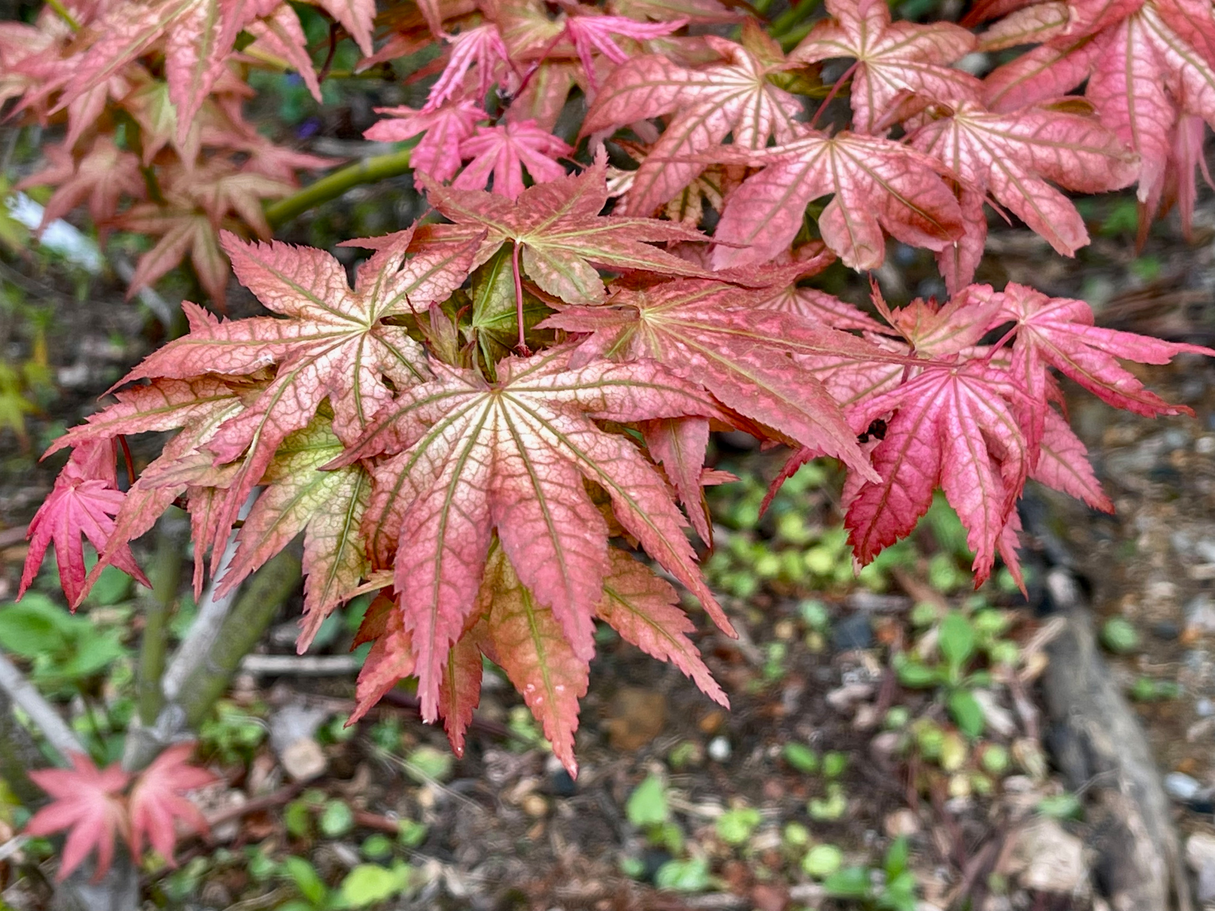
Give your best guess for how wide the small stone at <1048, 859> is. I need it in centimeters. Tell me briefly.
My estimate is 3.2 cm.
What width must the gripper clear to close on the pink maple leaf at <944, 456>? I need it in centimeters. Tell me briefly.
About 4.8 cm.
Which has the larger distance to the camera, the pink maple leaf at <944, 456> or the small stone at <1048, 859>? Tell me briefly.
The small stone is the more distant one.
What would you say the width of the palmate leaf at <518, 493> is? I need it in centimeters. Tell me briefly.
6.9 cm or so.
